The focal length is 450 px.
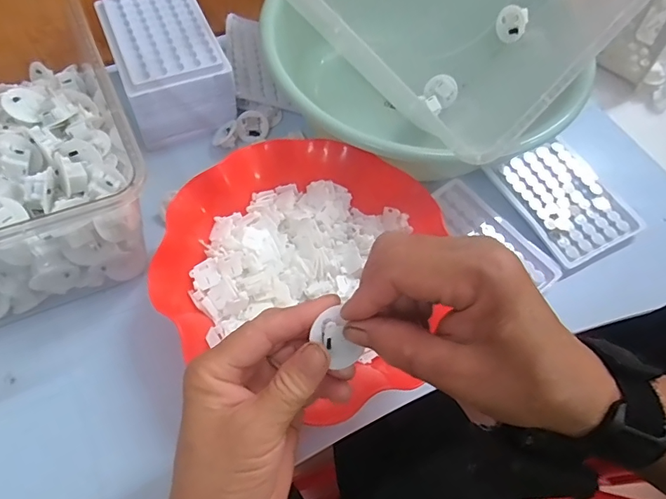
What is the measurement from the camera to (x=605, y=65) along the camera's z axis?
614 millimetres

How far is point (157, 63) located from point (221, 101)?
66 millimetres

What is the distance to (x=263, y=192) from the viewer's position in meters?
0.395

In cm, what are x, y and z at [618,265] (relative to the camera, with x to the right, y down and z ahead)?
(28.8, 1.6, 48.0)

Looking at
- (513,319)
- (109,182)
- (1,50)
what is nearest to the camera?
(513,319)

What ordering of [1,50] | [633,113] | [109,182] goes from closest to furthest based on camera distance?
1. [109,182]
2. [1,50]
3. [633,113]

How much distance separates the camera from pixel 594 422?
20.1cm

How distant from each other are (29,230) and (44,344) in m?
0.111

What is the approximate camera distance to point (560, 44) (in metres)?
0.458

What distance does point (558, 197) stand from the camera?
17.70 inches

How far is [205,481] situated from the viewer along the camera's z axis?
0.654 feet

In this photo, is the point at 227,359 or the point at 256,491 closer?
the point at 256,491

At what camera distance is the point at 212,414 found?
0.212m

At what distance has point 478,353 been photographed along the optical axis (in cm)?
19.0

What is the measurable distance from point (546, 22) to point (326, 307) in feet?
1.302

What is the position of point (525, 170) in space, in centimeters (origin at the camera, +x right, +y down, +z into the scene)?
(18.8, -7.8, 46.0)

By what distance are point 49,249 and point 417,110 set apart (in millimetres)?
278

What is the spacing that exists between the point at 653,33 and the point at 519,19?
0.253 m

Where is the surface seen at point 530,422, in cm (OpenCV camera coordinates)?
(8.2, 7.3, 19.6)

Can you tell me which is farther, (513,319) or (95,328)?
(95,328)

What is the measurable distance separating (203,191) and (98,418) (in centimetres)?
19.2

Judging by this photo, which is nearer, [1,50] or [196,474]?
[196,474]

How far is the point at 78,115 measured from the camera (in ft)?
1.124
